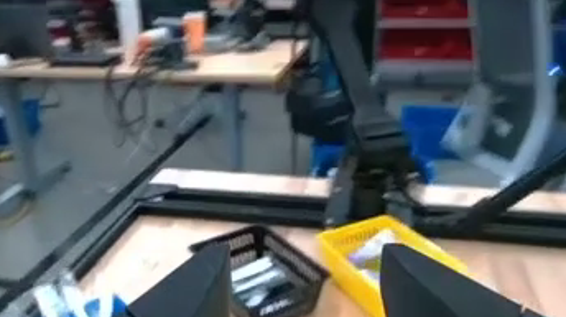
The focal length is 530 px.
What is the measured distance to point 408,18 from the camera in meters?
3.912

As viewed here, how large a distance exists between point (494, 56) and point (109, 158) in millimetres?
2483

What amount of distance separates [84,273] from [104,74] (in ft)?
5.421

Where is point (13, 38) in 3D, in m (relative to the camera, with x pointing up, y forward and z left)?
(0.565, 2.468, 1.269)

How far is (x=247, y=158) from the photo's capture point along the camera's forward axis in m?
3.176

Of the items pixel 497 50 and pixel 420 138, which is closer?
pixel 497 50

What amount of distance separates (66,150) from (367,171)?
3.311 metres

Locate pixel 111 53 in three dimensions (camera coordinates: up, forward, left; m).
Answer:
(0.485, 2.446, 0.797)

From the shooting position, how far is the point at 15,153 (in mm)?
2972

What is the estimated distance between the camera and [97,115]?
4348 mm

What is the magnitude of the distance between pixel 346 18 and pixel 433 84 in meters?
3.237

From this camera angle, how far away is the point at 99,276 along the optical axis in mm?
695

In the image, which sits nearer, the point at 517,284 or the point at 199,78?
the point at 517,284

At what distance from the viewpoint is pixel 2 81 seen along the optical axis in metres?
2.788

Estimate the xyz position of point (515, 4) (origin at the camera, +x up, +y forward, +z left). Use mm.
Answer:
(484, 1718, -729)

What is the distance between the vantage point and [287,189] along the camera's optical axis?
0.924m

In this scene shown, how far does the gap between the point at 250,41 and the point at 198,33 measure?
25.0cm

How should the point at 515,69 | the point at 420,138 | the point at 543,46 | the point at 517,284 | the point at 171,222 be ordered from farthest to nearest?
the point at 420,138
the point at 515,69
the point at 543,46
the point at 171,222
the point at 517,284

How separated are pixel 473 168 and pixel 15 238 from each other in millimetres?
2112

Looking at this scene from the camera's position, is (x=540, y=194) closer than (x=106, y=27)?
Yes

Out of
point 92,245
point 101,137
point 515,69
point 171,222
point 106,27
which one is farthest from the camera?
point 101,137

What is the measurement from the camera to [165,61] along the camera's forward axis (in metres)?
2.257

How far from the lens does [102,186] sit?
3096 mm
